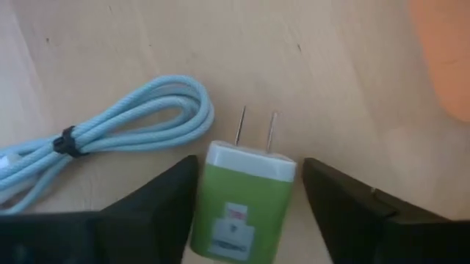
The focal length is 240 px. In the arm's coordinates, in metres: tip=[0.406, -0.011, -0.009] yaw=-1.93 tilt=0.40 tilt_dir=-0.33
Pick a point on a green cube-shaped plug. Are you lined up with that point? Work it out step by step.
Green cube-shaped plug: pixel (242, 198)
Spot straight below the gripper: (258, 172)
Offset right in the image ~ -0.007 m
Offset up in the image ~ -0.007 m
Image right, in the arm's axes = (cos(yaw), sin(yaw)) = (cos(-1.93), sin(-1.93)) = (-0.352, -0.936)
Image up, in the arm's axes = (-sin(yaw), cos(yaw)) = (0.936, -0.352)
Move = offset right * image right + offset up * image up = -0.007 * (-0.352, -0.936) + (-0.007) * (0.936, -0.352) = (-0.004, 0.009) m
Goal = tip + move = (0.406, -0.011) + (-0.004, 0.009) = (0.402, -0.002) m
Distance to move = sqrt((-0.004)**2 + 0.009**2) = 0.010 m
Lined up (within 0.02 m)? 0.010 < 0.02, so yes
